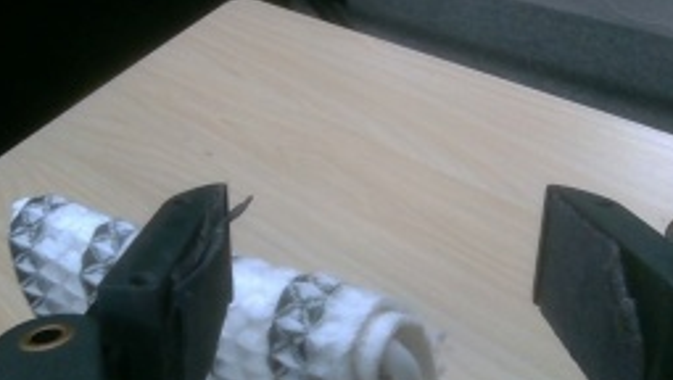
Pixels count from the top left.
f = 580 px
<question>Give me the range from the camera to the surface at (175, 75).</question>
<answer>59.2 centimetres</answer>
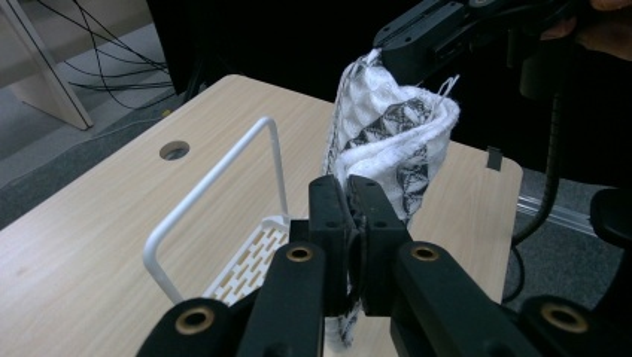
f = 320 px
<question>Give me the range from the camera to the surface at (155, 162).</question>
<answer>52.1 centimetres</answer>
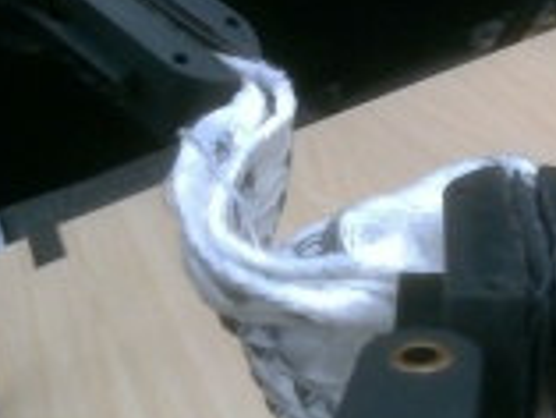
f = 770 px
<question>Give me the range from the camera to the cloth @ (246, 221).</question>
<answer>13.8 centimetres</answer>
